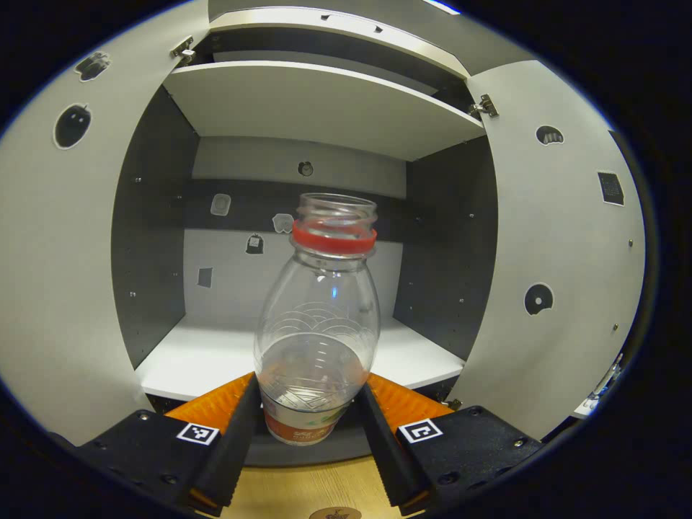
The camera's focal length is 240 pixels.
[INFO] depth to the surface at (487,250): 31.0 centimetres
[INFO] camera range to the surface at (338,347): 9.6 centimetres
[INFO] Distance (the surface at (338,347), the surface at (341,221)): 6.1 centimetres
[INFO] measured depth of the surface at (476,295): 32.4 centimetres
